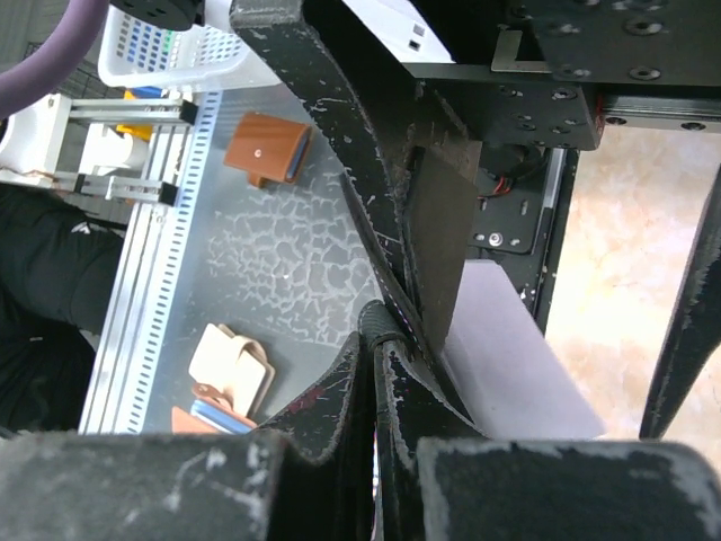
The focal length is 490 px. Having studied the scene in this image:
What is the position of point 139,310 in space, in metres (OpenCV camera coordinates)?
(-0.314, 0.057, 0.709)

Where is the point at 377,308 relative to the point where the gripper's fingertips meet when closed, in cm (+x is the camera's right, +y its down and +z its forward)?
(0.1, -1.0, 0.2)

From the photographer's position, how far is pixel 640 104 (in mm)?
127

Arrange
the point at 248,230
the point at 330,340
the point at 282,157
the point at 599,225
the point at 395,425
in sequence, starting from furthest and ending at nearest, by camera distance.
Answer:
the point at 248,230 > the point at 282,157 > the point at 330,340 > the point at 599,225 > the point at 395,425

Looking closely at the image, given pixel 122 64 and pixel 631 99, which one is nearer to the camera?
pixel 631 99

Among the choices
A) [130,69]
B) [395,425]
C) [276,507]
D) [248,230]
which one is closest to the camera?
[276,507]

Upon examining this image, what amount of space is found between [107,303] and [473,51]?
0.771m

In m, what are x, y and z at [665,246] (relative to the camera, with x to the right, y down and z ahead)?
(0.266, -0.021, 0.409)

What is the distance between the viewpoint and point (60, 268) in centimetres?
80.4

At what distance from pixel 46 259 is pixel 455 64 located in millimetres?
872

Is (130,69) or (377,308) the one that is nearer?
(377,308)

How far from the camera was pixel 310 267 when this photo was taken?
1.892 ft

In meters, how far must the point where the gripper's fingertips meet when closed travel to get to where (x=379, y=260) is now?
0.026

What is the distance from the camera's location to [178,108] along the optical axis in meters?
0.694

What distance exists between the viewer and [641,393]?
0.402 meters

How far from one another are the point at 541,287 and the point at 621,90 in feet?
1.148

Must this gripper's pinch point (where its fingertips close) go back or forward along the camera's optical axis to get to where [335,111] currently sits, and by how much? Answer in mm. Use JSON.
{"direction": "back", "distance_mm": 40}

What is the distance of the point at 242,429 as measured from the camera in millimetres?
558

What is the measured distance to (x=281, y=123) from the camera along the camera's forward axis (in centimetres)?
60.7

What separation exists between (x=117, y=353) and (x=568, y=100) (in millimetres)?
739

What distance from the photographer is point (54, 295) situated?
81.0 centimetres

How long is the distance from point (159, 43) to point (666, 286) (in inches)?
28.19

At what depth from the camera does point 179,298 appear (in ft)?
2.207

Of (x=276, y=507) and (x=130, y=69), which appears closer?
(x=276, y=507)

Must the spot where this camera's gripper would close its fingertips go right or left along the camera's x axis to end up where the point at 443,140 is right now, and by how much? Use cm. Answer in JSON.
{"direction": "right", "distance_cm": 2.0}

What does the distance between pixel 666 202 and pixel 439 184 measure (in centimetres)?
36.8

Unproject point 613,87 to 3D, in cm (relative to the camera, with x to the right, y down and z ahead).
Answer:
(6.8, -4.9, 12.7)
